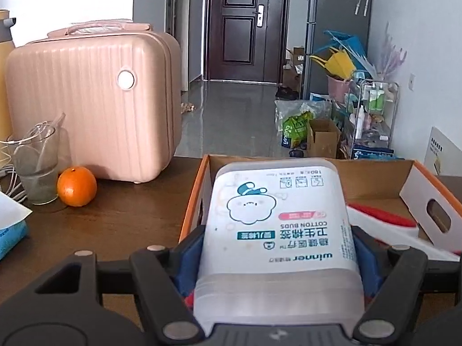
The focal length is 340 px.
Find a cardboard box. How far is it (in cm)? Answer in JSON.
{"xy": [322, 134], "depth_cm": 227.8}
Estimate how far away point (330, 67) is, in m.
2.637
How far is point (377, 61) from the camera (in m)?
2.506
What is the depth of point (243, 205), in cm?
13.6
